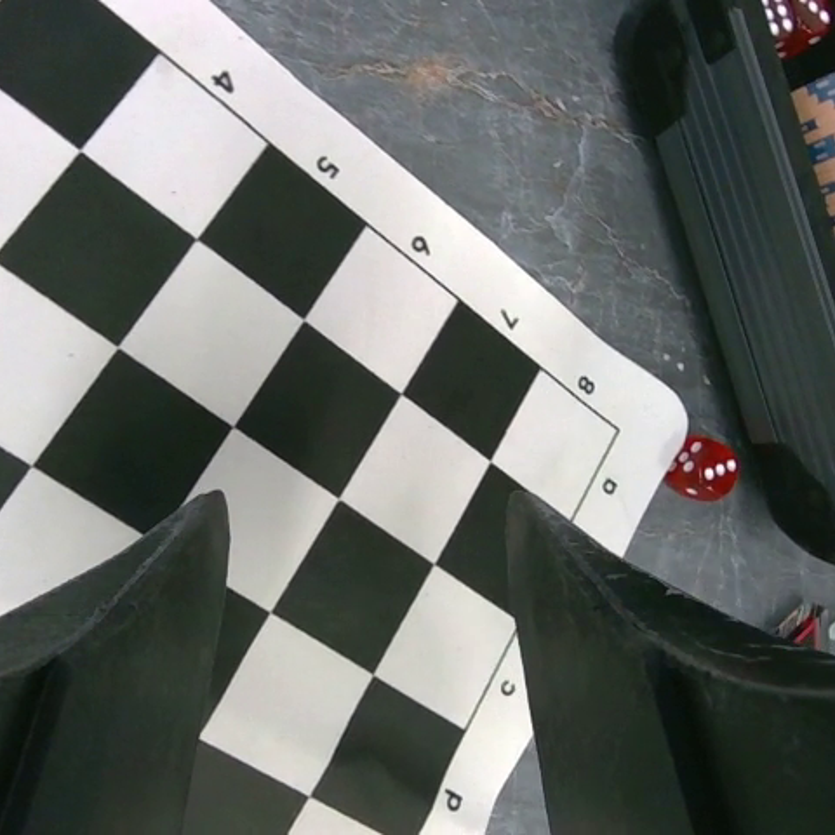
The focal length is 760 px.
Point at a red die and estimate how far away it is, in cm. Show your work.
Location: (700, 477)
Edges: (678, 455), (733, 486)
Span in pixels = sqrt((733 - 678)**2 + (486 - 455)**2) = 63 px
Physical span ~ 2.1 cm
Distance from the camera = focal length * physical span / span in pixels = 760 * 2.1 / 63 = 25.3 cm
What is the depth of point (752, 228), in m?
0.24
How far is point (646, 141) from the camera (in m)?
0.27
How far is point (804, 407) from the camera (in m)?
0.24
